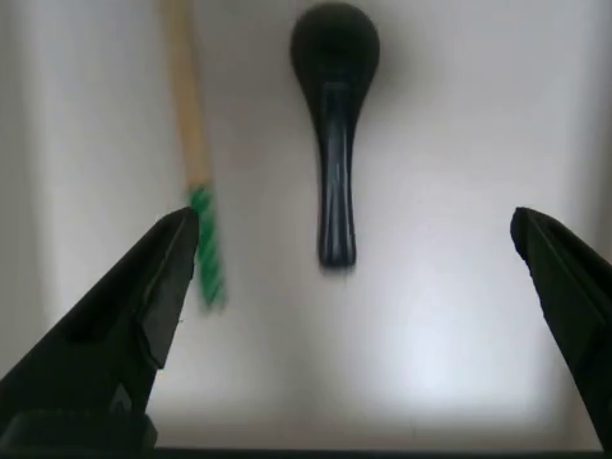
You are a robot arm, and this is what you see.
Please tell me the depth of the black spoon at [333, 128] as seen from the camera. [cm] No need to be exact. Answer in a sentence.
The distance from the camera to the black spoon at [333, 128] is 23 centimetres.
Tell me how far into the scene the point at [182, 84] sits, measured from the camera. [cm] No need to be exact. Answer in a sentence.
The point at [182, 84] is at a depth of 24 centimetres.
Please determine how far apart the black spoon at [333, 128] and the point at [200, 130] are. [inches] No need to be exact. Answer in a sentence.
The straight-line distance between the black spoon at [333, 128] and the point at [200, 130] is 3 inches.
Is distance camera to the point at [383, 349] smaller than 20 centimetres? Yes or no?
No
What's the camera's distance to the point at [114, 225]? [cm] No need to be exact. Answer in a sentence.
The point at [114, 225] sits 26 centimetres from the camera.
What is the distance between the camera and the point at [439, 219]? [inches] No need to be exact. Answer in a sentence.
The point at [439, 219] appears at a camera distance of 10 inches.
